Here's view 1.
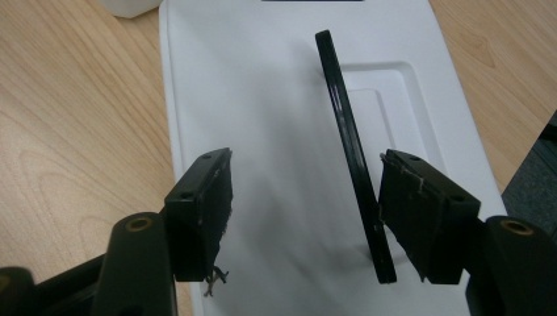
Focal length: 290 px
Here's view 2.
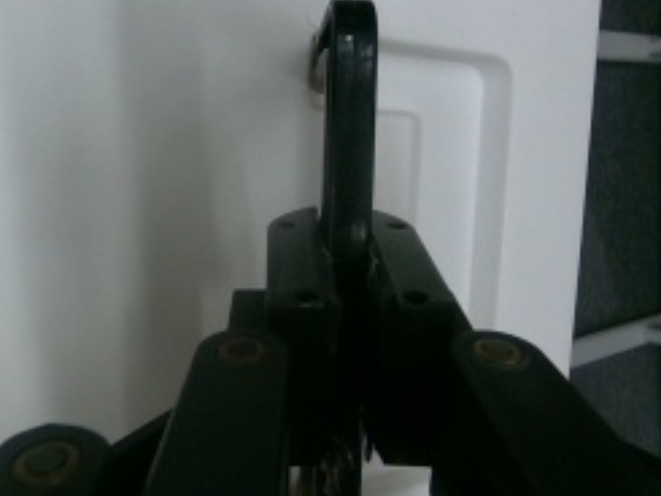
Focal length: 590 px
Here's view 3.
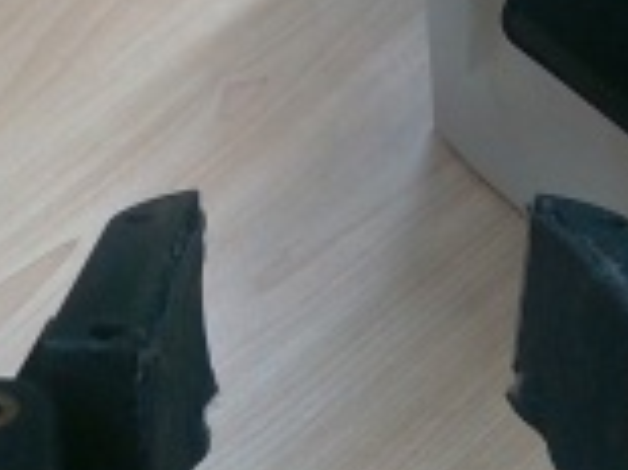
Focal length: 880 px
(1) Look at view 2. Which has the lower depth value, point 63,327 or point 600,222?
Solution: point 63,327
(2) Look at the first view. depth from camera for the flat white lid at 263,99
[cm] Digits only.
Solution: 15.3
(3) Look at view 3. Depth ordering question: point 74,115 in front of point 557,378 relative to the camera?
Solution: No.
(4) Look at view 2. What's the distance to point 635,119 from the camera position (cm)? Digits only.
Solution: 157.4
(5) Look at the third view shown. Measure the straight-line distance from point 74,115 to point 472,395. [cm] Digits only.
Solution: 16.4
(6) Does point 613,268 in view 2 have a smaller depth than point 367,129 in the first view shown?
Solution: No.
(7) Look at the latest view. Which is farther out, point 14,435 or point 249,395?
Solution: point 249,395
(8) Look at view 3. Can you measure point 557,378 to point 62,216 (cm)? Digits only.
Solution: 22.2
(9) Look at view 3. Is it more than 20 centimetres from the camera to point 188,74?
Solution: Yes.
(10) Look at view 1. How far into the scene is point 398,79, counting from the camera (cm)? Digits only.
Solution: 18.0
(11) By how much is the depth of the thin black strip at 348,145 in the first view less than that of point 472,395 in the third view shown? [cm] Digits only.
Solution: 13.6
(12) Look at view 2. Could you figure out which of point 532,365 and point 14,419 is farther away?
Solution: point 14,419
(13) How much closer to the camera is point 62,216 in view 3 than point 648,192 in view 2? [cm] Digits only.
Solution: 135.4
